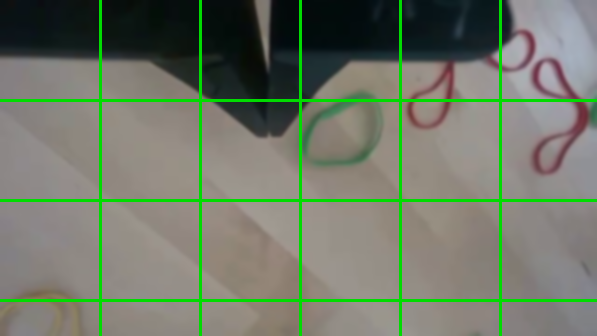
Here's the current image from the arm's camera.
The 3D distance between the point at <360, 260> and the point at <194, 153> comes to 5.9 inches.
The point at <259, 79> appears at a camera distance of 3.4 inches.
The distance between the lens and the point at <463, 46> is 1.3 inches.
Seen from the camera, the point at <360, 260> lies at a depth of 9.5 inches.
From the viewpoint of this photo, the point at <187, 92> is 7.5 inches away.
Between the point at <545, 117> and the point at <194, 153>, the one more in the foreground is the point at <194, 153>.
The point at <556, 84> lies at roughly 10.8 inches from the camera.
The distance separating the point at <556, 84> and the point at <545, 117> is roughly 1.2 inches.
